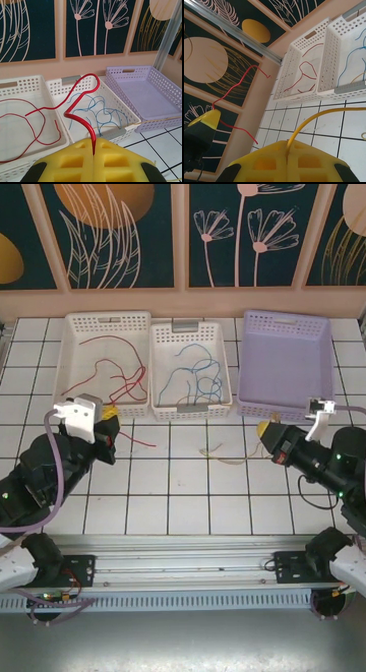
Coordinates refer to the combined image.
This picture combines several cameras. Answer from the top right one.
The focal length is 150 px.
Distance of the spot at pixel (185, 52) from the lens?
0.765 m
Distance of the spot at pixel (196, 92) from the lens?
0.762 m
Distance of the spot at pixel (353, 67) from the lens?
0.460 m
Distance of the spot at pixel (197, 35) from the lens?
0.808 m
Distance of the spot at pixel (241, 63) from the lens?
0.915 m
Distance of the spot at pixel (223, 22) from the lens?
0.871 m
